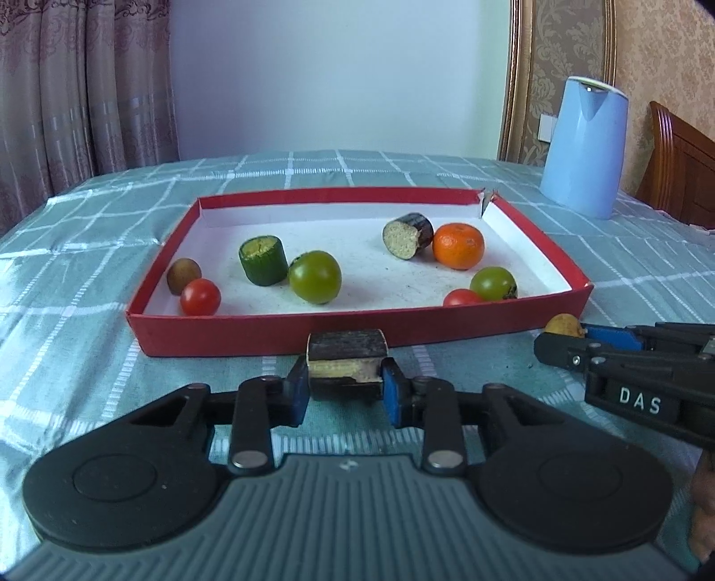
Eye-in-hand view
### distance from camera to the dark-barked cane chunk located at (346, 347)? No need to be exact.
142 mm

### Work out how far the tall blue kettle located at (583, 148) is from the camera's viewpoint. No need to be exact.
410 mm

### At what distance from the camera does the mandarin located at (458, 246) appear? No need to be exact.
257 mm

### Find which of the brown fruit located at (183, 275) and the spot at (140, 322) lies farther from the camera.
the brown fruit located at (183, 275)

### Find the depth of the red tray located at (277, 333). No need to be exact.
174 mm

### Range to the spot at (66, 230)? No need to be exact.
325 mm

